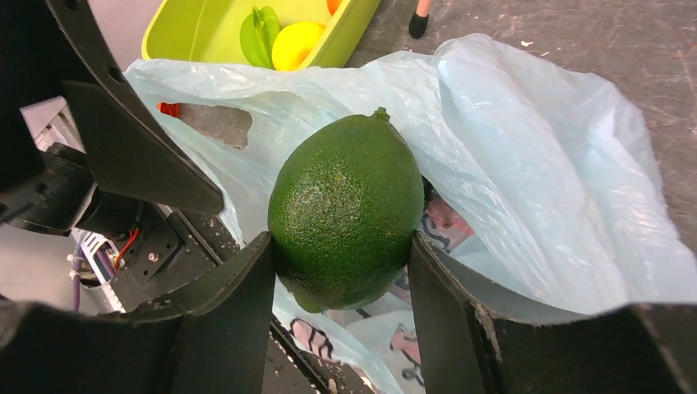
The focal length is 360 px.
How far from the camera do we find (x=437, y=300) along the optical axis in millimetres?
97

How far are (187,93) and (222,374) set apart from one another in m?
0.205

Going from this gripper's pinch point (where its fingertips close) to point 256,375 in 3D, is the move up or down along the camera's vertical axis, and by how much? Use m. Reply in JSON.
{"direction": "down", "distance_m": 0.037}

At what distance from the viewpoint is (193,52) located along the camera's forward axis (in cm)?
50.2

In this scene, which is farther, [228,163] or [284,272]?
[228,163]

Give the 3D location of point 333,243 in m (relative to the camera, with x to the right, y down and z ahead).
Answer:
(-0.005, 0.016, 0.127)

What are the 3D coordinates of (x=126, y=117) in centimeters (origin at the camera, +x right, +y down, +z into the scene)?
(-10.3, -3.8, 16.5)

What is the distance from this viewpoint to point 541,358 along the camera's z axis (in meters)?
0.050

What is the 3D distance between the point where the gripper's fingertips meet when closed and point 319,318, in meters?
0.083

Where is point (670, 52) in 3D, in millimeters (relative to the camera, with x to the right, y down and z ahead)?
(282, -128, 308)

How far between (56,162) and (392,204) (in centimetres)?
36.4

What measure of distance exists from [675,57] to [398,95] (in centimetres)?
29.1

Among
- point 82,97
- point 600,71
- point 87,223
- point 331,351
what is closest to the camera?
point 82,97

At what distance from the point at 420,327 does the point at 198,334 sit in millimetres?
78

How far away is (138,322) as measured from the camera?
0.049m

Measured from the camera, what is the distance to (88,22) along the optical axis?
16.0cm

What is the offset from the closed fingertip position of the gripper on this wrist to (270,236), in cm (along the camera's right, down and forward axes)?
(-2.7, -0.3, -1.6)

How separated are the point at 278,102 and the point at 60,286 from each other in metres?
0.426

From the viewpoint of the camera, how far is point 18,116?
15.7 centimetres

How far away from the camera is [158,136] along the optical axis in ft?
0.557

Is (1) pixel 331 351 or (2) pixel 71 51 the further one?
(1) pixel 331 351

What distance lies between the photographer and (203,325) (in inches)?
2.66

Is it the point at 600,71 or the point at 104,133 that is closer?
the point at 104,133

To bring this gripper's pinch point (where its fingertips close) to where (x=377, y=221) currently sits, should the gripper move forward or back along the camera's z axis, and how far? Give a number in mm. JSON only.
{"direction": "back", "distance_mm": 22}

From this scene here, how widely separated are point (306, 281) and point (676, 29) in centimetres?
39.8

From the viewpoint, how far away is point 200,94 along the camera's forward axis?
235 mm

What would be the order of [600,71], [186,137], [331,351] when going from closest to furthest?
[331,351] < [186,137] < [600,71]
